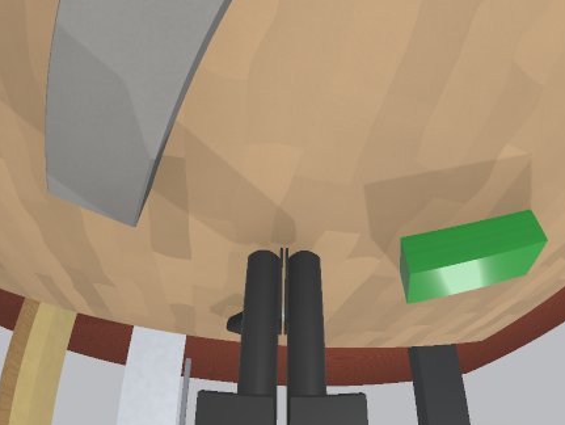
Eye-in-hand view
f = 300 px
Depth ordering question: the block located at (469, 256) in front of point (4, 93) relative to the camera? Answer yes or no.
No
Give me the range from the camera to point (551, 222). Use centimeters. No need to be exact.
11 cm
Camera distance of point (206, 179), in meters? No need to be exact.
0.10 m
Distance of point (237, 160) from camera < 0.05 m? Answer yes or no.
No
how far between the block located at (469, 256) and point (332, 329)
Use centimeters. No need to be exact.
12 cm
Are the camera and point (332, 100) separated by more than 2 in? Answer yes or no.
Yes
